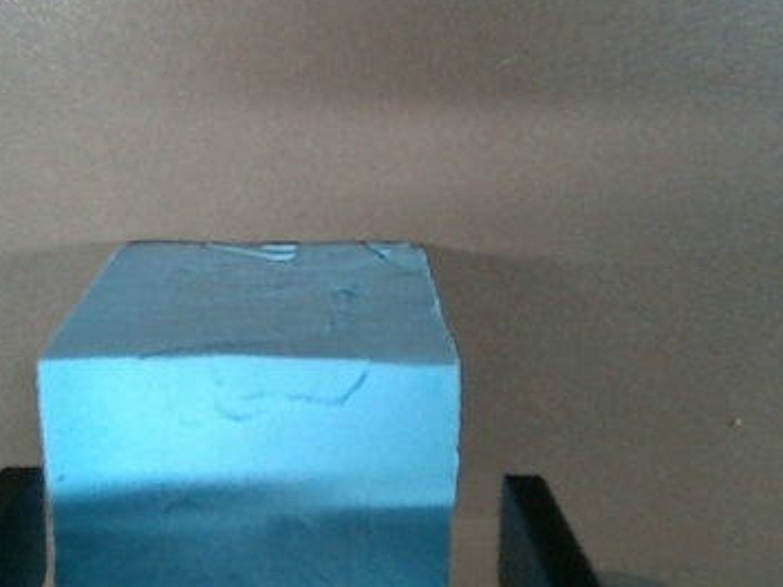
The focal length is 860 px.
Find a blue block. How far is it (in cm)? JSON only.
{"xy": [250, 486], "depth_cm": 12.0}
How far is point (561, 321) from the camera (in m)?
0.175
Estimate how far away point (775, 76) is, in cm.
16.4
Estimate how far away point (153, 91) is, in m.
0.162
